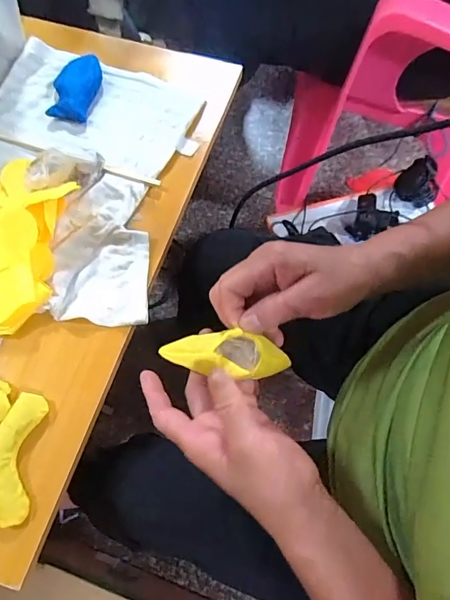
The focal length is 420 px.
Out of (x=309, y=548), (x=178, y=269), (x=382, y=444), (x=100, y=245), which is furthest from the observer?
(x=178, y=269)

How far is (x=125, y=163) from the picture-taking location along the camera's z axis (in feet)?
1.536

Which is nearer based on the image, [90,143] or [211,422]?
[211,422]

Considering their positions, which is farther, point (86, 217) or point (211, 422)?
point (86, 217)

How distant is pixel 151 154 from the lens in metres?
0.476

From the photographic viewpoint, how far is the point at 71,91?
1.633 feet

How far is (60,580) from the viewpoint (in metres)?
0.574

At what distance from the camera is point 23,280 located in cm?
38.7

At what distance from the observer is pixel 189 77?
0.526m

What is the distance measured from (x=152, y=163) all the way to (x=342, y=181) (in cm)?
75.2

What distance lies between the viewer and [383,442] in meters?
0.322

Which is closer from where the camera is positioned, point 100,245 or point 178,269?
point 100,245

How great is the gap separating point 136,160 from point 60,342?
0.718 ft

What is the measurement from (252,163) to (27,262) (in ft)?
2.788

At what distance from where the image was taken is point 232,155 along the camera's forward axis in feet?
3.723

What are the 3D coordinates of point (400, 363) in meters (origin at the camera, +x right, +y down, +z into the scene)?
(0.143, 0.053, 0.349)

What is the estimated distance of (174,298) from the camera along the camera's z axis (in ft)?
3.142

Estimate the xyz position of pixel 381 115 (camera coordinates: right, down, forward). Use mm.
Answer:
(276, -327, 793)

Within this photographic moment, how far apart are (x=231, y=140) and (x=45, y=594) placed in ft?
3.515

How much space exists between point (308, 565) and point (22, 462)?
245 mm

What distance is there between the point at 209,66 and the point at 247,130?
655mm

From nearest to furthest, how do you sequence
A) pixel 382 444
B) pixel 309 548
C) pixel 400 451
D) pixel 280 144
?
pixel 309 548 → pixel 400 451 → pixel 382 444 → pixel 280 144

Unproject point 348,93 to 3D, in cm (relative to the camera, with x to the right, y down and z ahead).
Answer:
(20.5, -34.6, 74.9)
